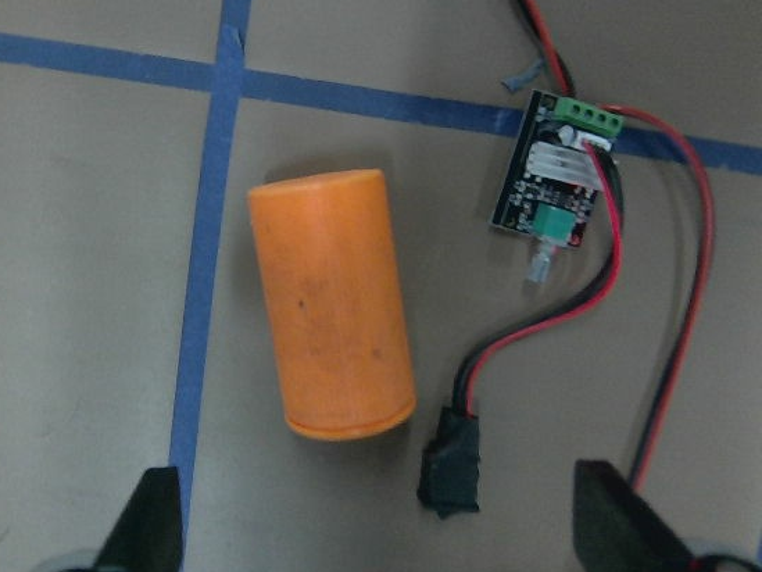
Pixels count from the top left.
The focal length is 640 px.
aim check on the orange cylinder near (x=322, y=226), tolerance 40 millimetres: no
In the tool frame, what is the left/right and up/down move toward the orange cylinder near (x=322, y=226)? 12 millimetres to the left, then 59 millimetres up
